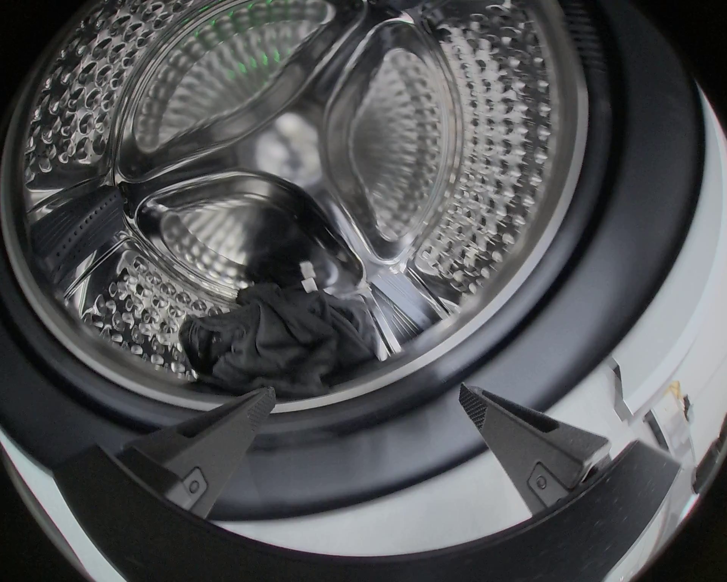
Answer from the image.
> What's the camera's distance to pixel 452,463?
7.8 cm
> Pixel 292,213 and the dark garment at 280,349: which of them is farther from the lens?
pixel 292,213
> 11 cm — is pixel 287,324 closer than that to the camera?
no
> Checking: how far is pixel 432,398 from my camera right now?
11.3 cm
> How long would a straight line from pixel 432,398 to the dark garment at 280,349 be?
12.9 cm
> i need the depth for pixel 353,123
18.7 cm
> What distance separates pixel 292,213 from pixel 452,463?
30.7 cm
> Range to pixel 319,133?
18.6 cm
